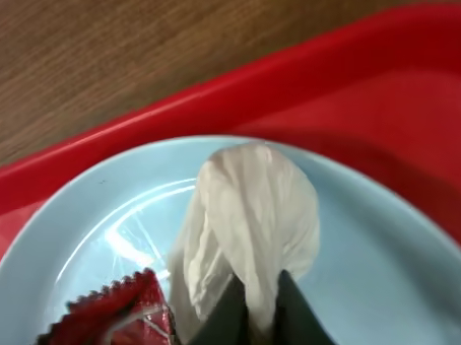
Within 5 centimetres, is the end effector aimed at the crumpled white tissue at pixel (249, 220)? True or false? True.
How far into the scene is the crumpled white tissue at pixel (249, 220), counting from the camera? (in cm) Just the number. 8.9
